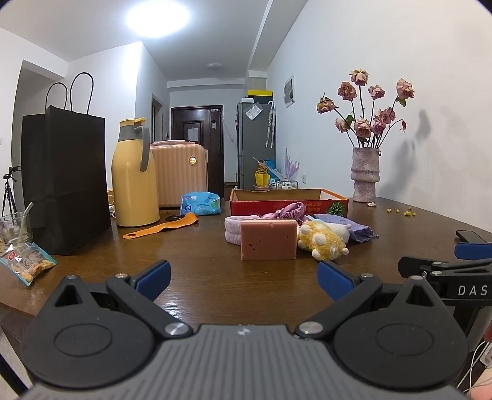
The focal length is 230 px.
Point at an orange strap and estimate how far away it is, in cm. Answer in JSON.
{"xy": [163, 227], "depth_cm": 59.4}
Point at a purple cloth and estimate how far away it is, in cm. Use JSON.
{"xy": [357, 229], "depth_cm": 45.4}
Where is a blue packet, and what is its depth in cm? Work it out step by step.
Position in the image: (199, 202)
Edges: (180, 204), (220, 204)
Span in pixels = 220 - 180 = 40 px
True span ≈ 12.8 cm
Distance = focal length × true span / span in pixels = 230 × 12.8 / 40 = 73.6 cm
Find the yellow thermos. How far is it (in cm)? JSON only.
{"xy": [133, 175], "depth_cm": 57.7}
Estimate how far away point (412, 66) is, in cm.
67.4
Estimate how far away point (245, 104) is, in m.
3.239
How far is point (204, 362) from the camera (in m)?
0.045
